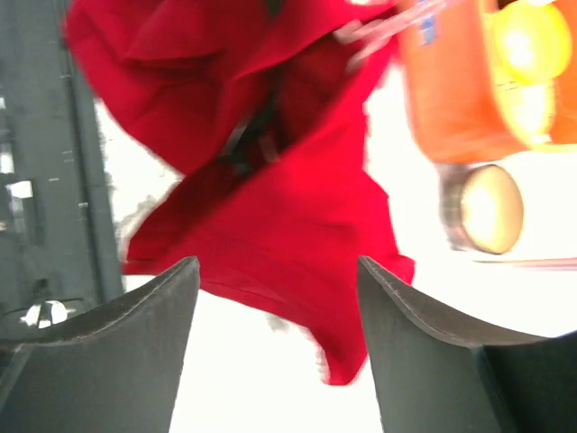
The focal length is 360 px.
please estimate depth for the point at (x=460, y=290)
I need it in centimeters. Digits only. 54.2
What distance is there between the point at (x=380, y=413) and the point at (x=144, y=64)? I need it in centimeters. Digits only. 38.3
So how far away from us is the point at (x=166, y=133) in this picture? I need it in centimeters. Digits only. 39.7
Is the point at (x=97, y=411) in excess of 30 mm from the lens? Yes
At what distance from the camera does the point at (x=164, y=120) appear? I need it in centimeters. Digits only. 39.5
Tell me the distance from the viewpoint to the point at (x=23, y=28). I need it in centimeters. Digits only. 36.3
